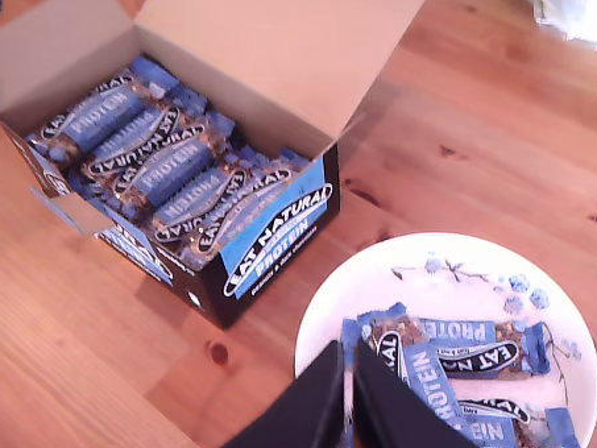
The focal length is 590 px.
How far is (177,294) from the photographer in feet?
1.525

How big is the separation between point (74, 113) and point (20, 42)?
65mm

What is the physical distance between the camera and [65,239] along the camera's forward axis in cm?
51.6

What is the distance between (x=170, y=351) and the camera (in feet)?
1.457

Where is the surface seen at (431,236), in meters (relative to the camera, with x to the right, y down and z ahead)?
(0.099, 0.009, 0.439)

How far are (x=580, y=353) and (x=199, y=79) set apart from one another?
371 mm

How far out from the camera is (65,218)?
0.419 metres

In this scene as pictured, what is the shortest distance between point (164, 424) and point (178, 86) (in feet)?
0.971

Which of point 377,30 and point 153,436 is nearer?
point 153,436

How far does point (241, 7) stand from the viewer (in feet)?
1.612

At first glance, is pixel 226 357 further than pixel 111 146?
No

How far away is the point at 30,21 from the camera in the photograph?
495 millimetres

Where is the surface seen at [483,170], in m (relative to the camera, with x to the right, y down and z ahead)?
(0.163, -0.047, 0.519)

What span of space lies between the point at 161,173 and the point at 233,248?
0.460 ft

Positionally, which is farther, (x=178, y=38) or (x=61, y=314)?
(x=178, y=38)

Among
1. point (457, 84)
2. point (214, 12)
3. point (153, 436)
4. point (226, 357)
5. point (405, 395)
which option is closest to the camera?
point (405, 395)

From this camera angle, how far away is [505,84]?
582 mm

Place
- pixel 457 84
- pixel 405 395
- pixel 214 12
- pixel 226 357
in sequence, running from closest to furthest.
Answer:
pixel 405 395, pixel 226 357, pixel 214 12, pixel 457 84

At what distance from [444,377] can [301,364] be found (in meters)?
0.093

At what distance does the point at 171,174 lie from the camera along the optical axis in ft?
1.632

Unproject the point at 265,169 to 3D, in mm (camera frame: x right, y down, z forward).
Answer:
(-27, -45, 489)

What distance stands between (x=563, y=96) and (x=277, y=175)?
1.003 feet

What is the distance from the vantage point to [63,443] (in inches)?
16.20
